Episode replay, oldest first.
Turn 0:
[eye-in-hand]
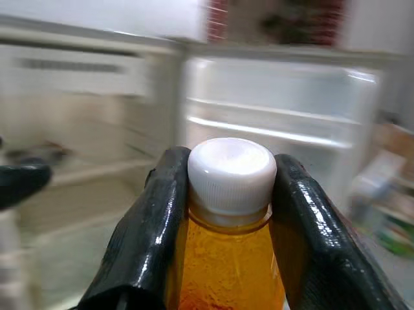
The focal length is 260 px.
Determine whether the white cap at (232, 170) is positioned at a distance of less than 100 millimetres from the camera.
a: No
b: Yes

b: Yes

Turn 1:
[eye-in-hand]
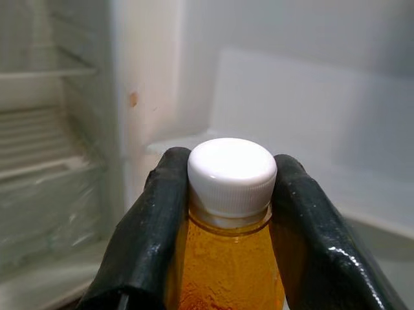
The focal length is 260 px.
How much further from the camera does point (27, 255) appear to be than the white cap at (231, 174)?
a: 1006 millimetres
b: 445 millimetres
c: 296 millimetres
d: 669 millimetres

b: 445 millimetres

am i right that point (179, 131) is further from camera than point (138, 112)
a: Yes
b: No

a: Yes

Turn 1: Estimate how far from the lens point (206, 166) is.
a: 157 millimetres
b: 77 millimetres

b: 77 millimetres

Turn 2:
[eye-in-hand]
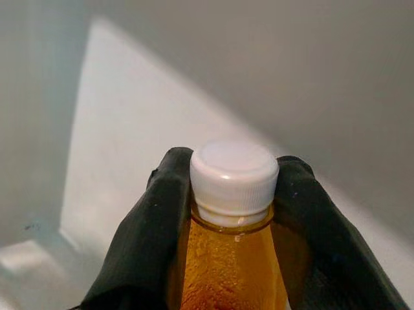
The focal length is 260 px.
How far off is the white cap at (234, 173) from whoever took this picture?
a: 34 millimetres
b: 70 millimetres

b: 70 millimetres

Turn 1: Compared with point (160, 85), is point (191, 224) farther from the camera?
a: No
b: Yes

a: No

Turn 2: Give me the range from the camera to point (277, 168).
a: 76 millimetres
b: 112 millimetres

a: 76 millimetres

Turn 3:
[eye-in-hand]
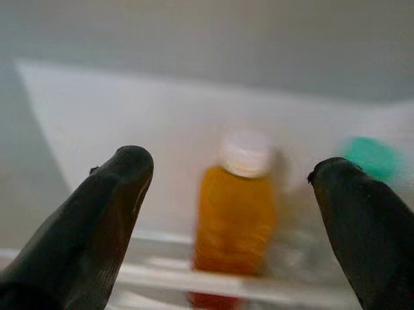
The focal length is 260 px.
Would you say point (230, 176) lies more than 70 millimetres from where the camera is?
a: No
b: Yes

b: Yes

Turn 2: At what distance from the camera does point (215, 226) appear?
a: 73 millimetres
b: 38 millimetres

a: 73 millimetres

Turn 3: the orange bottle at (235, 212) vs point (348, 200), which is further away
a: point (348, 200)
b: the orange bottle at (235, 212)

b: the orange bottle at (235, 212)

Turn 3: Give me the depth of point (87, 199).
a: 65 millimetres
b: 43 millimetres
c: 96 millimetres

a: 65 millimetres

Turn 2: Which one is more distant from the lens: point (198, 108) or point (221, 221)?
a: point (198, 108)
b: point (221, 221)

a: point (198, 108)

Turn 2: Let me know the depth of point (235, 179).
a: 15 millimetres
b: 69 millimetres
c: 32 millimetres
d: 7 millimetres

b: 69 millimetres

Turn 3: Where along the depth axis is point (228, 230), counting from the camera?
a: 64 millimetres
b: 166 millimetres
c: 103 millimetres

b: 166 millimetres

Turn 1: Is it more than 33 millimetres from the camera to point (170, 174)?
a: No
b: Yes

b: Yes

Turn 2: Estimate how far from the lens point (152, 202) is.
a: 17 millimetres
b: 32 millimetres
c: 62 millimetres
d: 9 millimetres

c: 62 millimetres

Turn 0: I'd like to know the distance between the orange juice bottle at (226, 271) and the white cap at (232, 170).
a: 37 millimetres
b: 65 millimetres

a: 37 millimetres

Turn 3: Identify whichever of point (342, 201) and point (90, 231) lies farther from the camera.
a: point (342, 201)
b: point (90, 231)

a: point (342, 201)

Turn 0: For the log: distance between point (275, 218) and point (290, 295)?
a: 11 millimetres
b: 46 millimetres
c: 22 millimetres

c: 22 millimetres

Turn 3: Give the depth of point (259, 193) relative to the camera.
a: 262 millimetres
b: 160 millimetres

b: 160 millimetres

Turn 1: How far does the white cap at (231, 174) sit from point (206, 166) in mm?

8 millimetres

